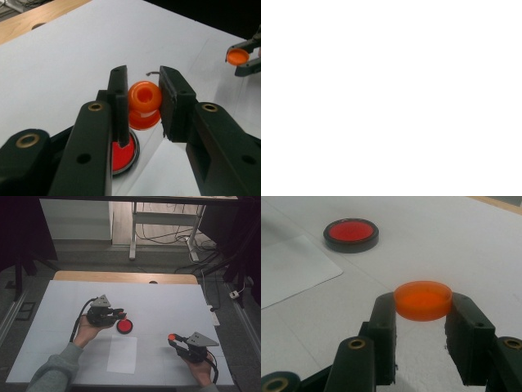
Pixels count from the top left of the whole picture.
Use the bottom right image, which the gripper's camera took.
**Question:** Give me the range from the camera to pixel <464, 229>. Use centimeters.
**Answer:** Around 30.7 cm

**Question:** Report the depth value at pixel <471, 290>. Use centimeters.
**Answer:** Around 21.1 cm

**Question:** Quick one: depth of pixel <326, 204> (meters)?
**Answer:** Around 0.367 m

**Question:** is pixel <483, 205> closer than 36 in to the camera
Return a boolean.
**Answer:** True

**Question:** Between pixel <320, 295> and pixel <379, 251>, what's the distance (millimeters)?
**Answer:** Around 96 mm

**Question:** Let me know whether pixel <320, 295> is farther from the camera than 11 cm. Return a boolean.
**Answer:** True

